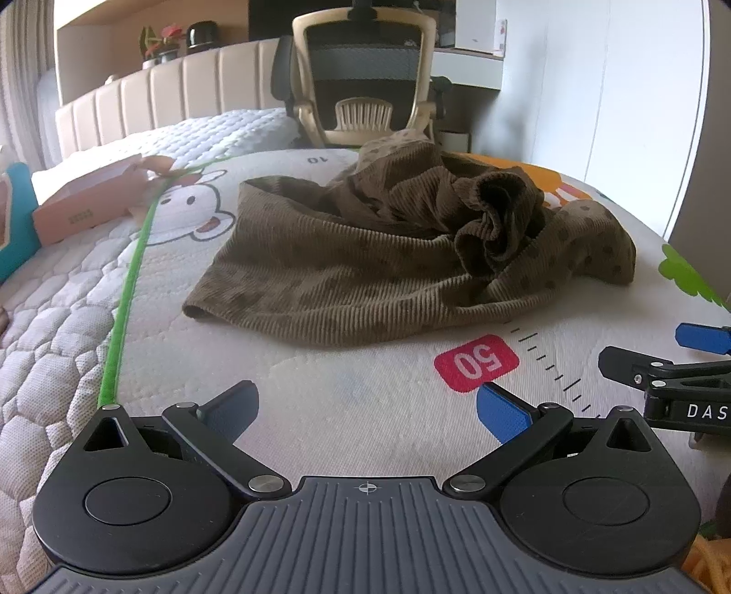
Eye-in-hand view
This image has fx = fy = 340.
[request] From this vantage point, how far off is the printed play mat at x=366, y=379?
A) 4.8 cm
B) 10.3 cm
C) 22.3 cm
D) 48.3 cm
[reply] C
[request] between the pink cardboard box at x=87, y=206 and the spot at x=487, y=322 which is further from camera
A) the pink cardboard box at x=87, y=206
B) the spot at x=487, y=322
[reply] A
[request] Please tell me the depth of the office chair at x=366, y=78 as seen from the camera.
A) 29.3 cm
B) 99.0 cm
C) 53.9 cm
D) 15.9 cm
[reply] B
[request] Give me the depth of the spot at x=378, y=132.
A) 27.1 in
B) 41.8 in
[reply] B
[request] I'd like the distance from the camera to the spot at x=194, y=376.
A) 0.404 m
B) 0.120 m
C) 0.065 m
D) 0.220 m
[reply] D
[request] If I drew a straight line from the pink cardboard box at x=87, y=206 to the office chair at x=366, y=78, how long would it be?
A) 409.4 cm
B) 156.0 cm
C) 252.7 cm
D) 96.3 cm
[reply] D
